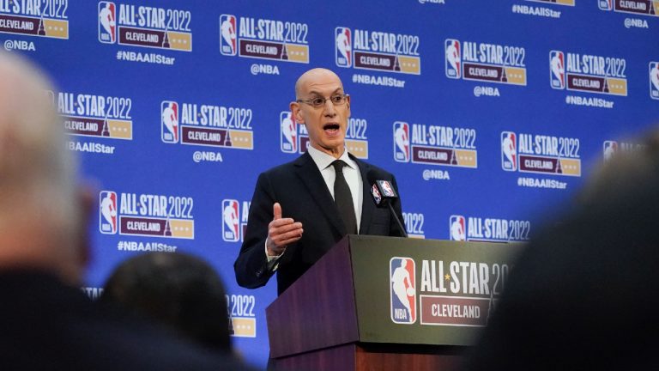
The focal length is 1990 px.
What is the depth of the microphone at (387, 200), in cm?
604.7
